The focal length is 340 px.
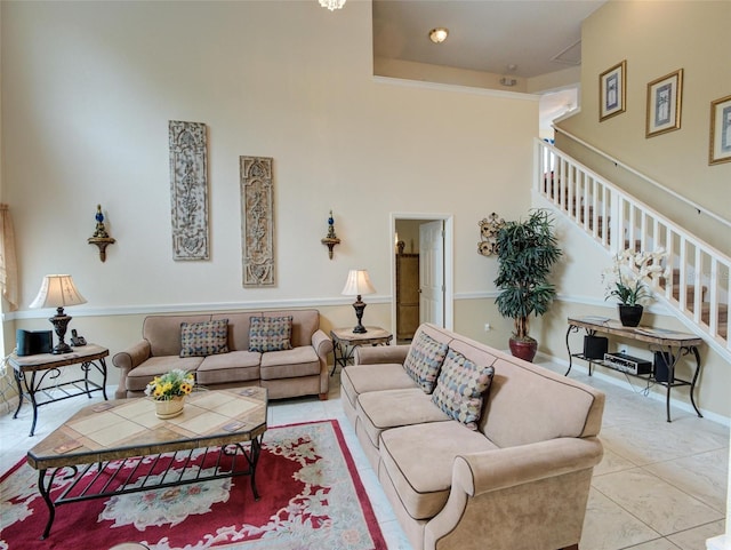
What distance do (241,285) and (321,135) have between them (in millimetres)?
2175

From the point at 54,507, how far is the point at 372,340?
2.71 metres

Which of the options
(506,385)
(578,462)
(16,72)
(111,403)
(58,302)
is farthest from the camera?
(16,72)

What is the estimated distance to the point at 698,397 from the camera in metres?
3.20

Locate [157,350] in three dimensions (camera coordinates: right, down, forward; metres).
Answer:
(-2.31, 0.83, 3.76)

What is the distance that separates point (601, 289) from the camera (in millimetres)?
4164

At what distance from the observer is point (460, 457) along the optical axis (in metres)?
1.41

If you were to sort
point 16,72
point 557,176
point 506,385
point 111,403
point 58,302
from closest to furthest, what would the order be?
point 506,385, point 111,403, point 58,302, point 16,72, point 557,176

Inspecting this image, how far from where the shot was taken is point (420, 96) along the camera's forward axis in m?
4.78

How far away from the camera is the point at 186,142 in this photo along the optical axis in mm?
4027

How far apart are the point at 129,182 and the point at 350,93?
2.91 meters

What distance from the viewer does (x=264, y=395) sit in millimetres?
2588

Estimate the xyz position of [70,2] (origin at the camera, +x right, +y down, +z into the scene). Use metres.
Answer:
(-3.28, -3.02, 3.77)

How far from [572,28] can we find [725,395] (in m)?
5.59

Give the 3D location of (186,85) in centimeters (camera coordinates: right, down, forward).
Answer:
(-213, -225, 404)

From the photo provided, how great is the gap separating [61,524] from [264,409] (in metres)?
1.19

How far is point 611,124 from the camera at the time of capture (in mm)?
4906

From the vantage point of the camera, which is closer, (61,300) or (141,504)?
(141,504)

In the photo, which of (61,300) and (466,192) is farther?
(466,192)

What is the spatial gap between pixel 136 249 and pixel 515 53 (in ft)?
22.6

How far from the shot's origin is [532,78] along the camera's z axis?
701 cm

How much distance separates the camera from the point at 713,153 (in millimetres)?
3711
